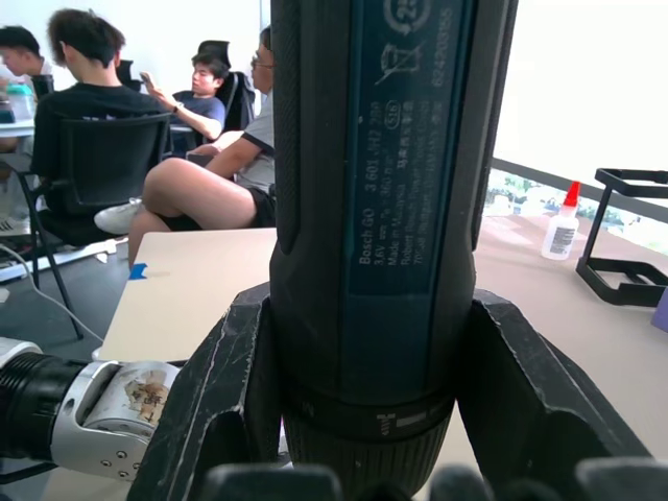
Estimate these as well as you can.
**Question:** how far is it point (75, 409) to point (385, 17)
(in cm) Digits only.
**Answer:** 25.1

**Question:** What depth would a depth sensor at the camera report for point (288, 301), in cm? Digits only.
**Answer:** 7.0

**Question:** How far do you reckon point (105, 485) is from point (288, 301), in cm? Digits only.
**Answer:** 28.1

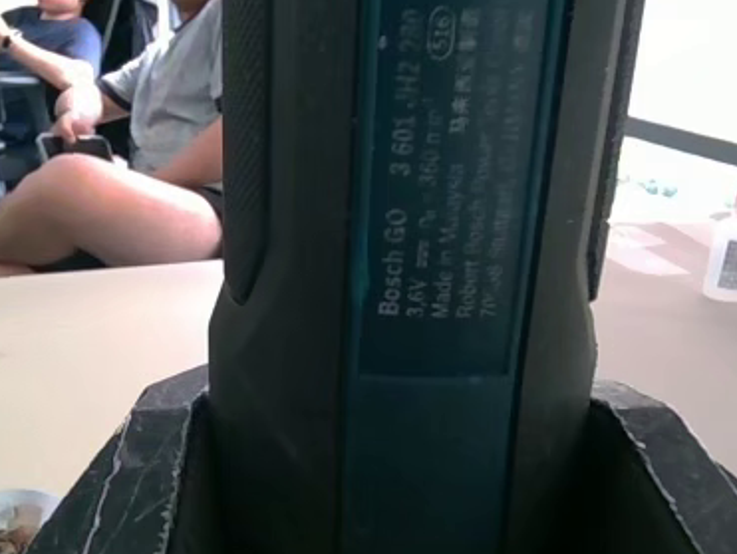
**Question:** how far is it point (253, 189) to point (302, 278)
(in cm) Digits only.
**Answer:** 0.8

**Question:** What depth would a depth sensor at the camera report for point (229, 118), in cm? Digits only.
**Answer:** 6.5

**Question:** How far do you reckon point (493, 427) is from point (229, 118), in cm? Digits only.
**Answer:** 3.4

